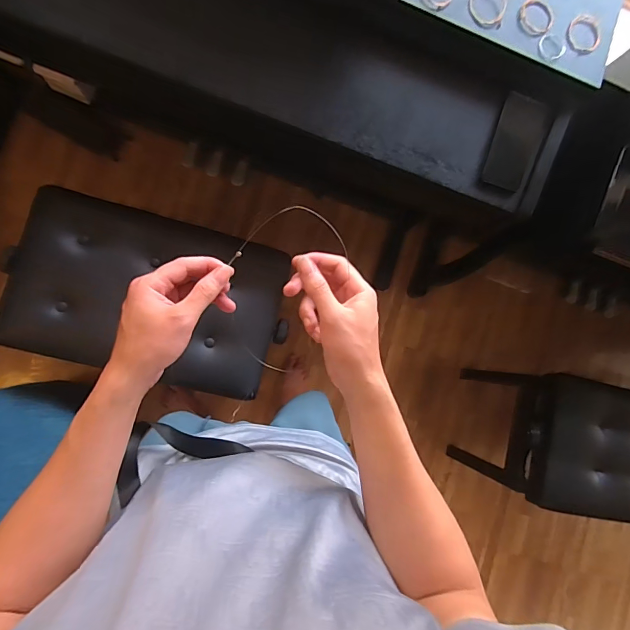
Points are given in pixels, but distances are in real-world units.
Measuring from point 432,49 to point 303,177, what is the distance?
0.896 meters

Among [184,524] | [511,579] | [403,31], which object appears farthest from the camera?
[511,579]

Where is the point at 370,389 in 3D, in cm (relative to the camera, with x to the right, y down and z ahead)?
(5.0, 6.8, 37.5)

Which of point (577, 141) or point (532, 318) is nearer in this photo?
point (577, 141)

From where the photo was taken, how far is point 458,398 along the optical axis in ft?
5.358

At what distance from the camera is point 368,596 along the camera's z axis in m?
0.263

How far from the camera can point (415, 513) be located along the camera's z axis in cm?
37.5

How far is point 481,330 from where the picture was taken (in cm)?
167.1

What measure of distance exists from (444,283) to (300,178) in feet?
2.251

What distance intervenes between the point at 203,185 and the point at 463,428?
1.369 meters

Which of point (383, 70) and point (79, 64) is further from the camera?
point (79, 64)

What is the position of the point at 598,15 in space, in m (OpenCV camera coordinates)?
(0.490, -0.520, 0.730)

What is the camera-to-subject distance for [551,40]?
0.717m

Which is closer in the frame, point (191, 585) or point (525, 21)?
point (191, 585)

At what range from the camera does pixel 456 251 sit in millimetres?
1547

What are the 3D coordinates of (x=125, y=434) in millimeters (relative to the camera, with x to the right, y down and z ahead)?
(-176, 111, 372)

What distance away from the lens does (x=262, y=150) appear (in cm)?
148.9

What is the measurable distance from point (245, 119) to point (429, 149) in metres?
0.923

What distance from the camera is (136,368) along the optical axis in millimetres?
343

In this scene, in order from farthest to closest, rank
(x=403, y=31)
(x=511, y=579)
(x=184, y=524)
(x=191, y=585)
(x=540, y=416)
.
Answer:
1. (x=511, y=579)
2. (x=540, y=416)
3. (x=403, y=31)
4. (x=184, y=524)
5. (x=191, y=585)

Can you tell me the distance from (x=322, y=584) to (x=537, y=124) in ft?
2.674

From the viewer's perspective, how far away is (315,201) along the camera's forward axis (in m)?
1.595

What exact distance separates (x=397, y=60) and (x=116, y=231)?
655mm
